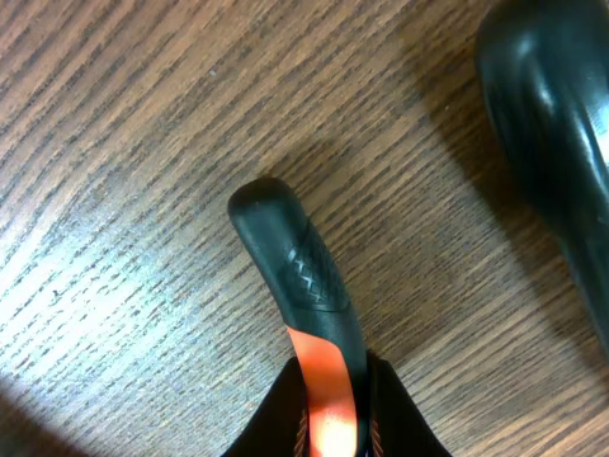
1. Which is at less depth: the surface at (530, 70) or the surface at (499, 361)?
the surface at (530, 70)
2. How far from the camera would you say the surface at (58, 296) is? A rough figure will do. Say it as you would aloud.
ten centimetres
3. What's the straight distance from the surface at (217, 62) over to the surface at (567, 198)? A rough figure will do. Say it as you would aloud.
seven centimetres
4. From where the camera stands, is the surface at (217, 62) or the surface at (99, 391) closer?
the surface at (217, 62)
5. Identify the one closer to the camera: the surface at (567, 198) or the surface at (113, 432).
the surface at (567, 198)
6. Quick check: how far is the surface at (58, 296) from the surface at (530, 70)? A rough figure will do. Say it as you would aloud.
ten centimetres
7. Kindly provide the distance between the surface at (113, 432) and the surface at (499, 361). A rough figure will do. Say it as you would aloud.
ten centimetres
